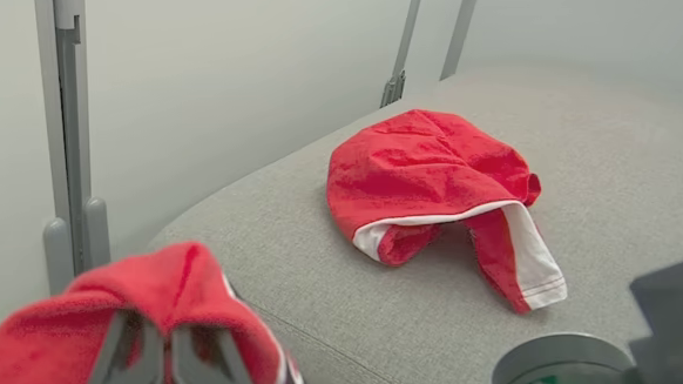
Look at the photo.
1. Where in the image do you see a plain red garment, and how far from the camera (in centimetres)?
<428, 176>, 54.3 cm
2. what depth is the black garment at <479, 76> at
Can't see any black garment.
